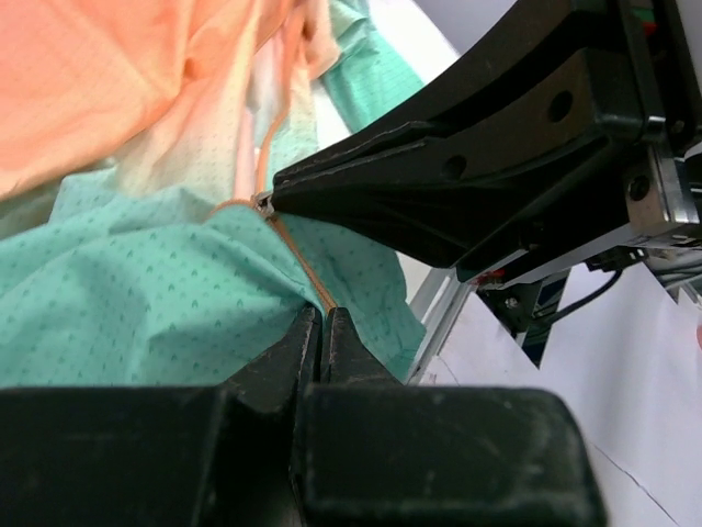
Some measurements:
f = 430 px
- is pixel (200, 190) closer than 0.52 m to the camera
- Yes.
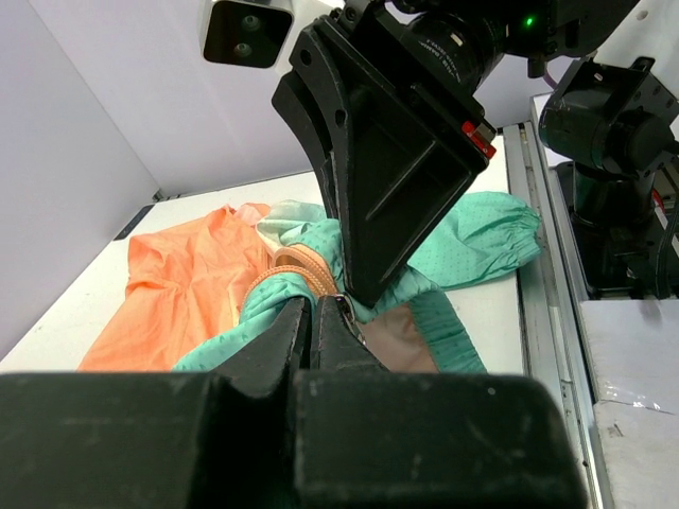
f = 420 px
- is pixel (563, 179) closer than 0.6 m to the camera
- Yes.
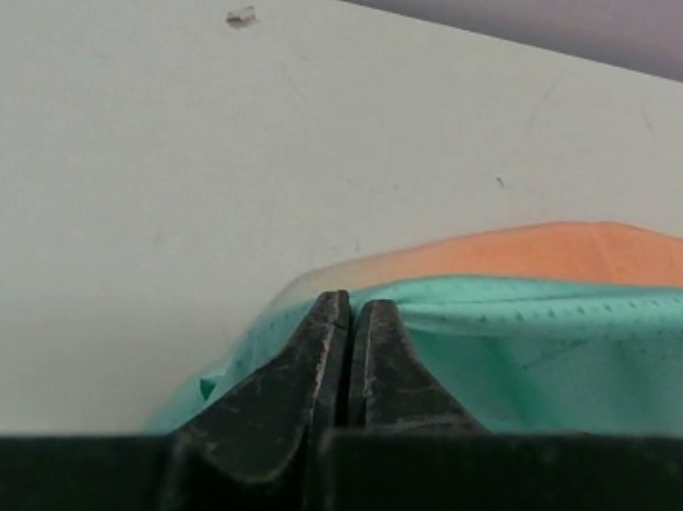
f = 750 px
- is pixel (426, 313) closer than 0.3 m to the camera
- Yes.
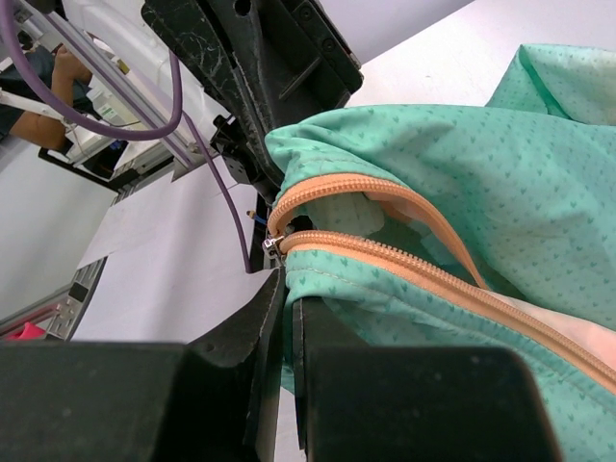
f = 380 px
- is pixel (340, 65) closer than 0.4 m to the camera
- Yes.
